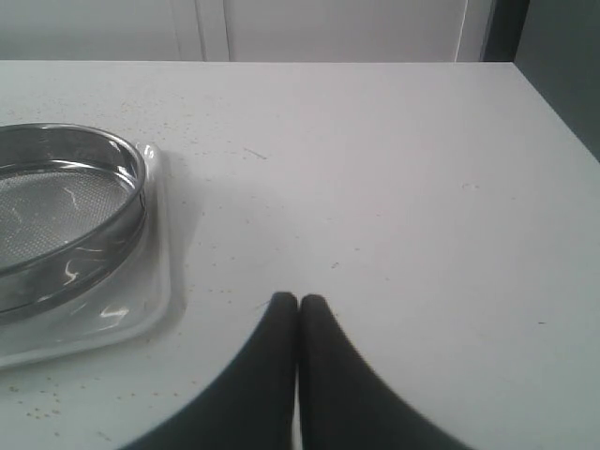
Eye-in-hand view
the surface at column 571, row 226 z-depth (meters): 0.39
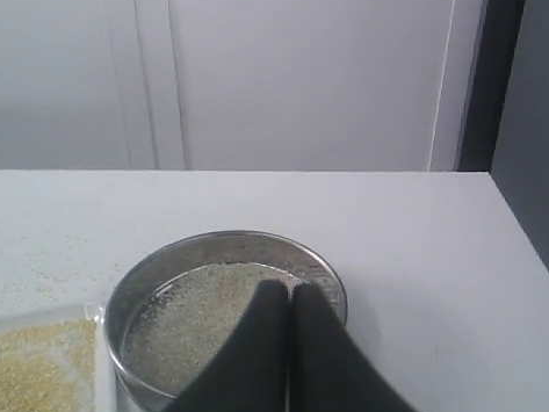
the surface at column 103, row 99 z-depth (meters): 1.10
